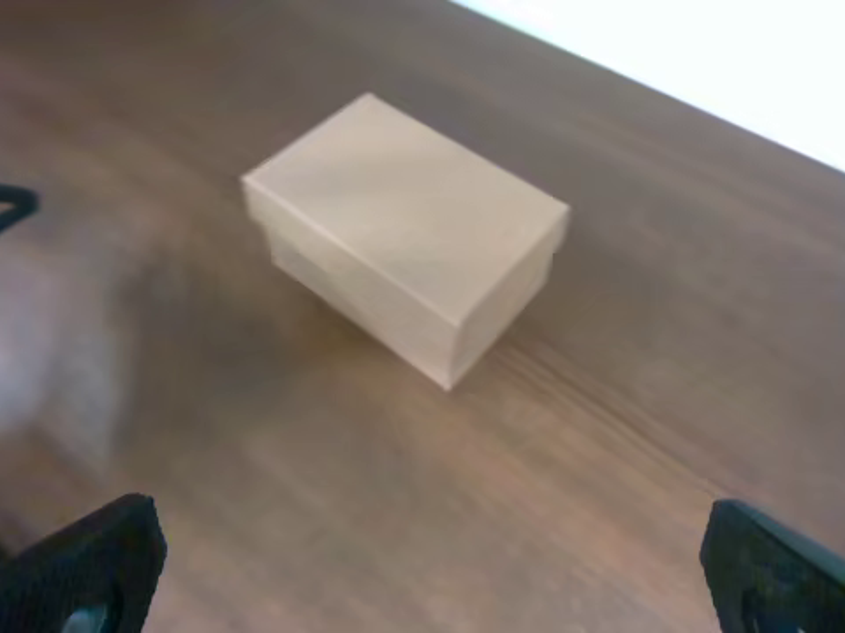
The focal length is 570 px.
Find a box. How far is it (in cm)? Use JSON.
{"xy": [411, 231], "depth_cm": 39.2}
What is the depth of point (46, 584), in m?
0.067
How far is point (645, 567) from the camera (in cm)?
37.8
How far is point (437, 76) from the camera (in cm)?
65.6
